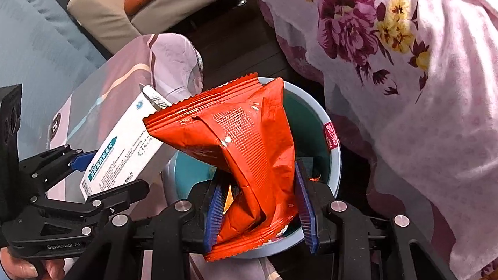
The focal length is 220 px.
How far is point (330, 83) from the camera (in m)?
0.353
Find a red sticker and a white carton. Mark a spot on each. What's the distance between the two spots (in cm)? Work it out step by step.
Red sticker: pixel (329, 132), depth ~ 23.3 cm
White carton: pixel (129, 154), depth ~ 15.3 cm
Difference in the image plane ~ 18.7 cm
Depth difference = 23.3 - 15.3 = 8.0 cm
Straight-line distance = sqrt(difference in the image plane**2 + depth difference**2) = sqrt(18.7**2 + 8.0**2) = 20.3 cm
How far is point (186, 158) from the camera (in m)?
0.313
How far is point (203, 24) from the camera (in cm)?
120.6
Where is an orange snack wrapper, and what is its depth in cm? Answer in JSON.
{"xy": [234, 127], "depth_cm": 9.1}
